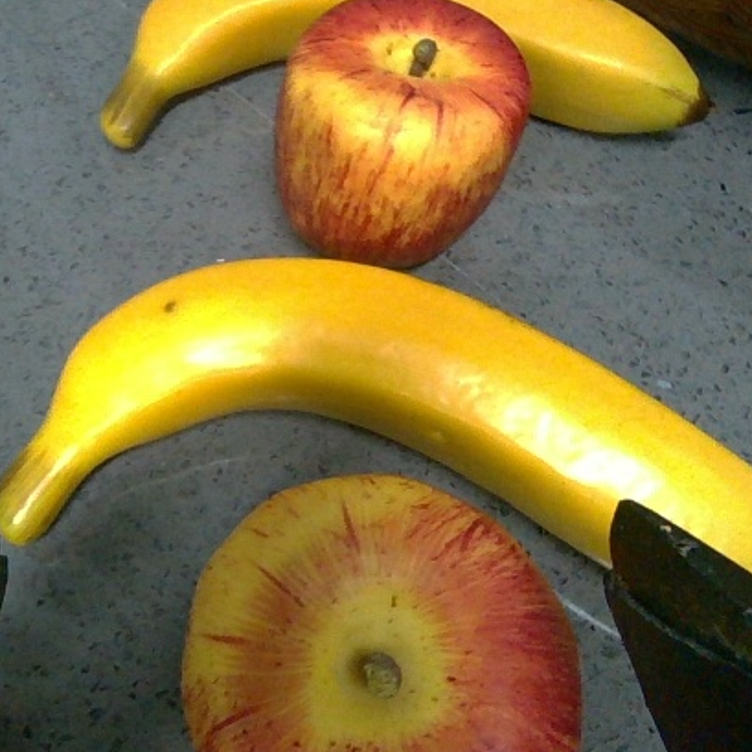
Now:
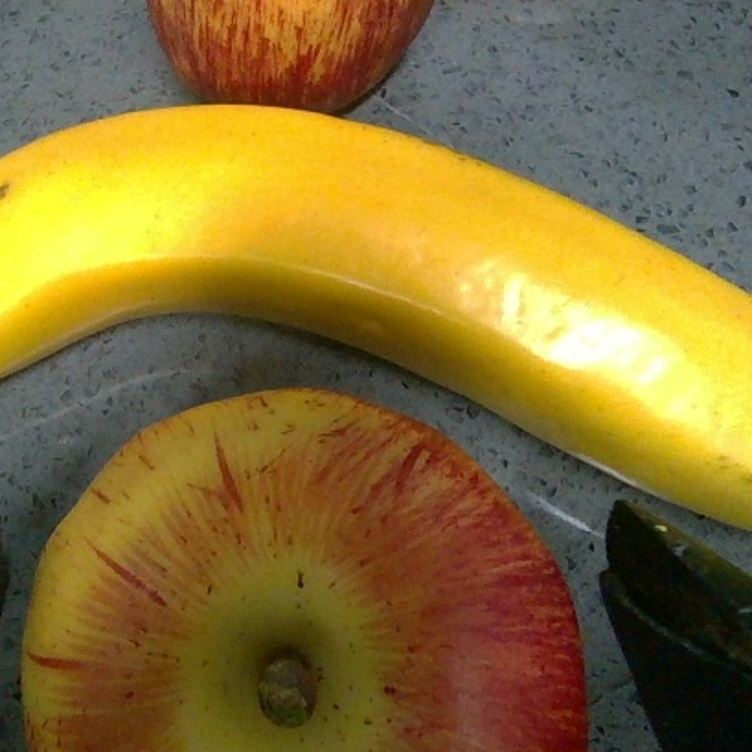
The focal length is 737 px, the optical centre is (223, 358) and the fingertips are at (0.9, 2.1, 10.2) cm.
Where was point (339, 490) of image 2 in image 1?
[424, 543]
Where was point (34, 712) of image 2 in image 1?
[205, 673]
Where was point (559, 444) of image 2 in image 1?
[572, 542]
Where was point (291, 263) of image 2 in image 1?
[380, 384]
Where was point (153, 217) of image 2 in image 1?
[284, 339]
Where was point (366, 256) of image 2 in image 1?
[438, 385]
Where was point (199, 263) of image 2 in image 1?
[311, 376]
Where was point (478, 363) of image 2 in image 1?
[514, 472]
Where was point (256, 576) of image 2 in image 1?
[365, 595]
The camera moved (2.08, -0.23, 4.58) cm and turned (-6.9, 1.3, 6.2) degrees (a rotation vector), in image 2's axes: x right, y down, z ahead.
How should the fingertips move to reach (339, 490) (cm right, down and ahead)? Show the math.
Same point in image 1: (424, 543)
Lens distortion: small
With the camera's turn undone = (424, 543) rotated by (6.9, -1.3, -6.2) degrees = (416, 429)
Parallax in x = 416 − 339 = 77 px
Pixels from centre = 416 − 223 = 193 px
Depth = (focal length × move right − pixels from centre × move ahead) / parallax = (737 × 2.08 − 193 × 4.58) / 77 = (1532.96 − 883.94) / 77 = 649.02 / 77 = 8.4 cm
Right of the camera = (x − centre x) × depth / focal length = (339 − 223) × 8.4 / 737 = 1.3 cm
Down from the camera = (y − centre y) × depth / focal length = (490 − 358) × 8.4 / 737 = 1.5 cm
Offset = (right, down, depth) − fingertips = (1.3, 1.5, 8.4) − (0.9, 2.1, 10.2) = (0.4, -0.6, -1.8) cm
Between the fingers? maybe
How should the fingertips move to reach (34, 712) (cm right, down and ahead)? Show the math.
Same point in image 1: (205, 673)
Lens distortion: small
With the camera's turn undone = (205, 673) rotated by (6.9, -1.3, -6.2) degrees = (217, 574)
Parallax in x = 217 − 34 = 183 px
Pixels from centre = 217 − 223 = -6 px
Depth = (focal length × move right − pixels from centre × move ahead) / parallax = (737 × 2.08 − (-6) × 4.58) / 183 = (1532.96 − (-27.48)) / 183 = 1560.44 / 183 = 8.5 cm
Right of the camera = (x − centre x) × depth / focal length = (34 − 223) × 8.5 / 737 = -2.2 cm
Down from the camera = (y − centre y) × depth / focal length = (712 − 358) × 8.5 / 737 = 4.1 cm
Offset = (right, down, depth) − fingertips = (-2.2, 4.1, 8.5) − (0.9, 2.1, 10.2) = (-3.1, 2.0, -1.7) cm
Between the fingers? maybe
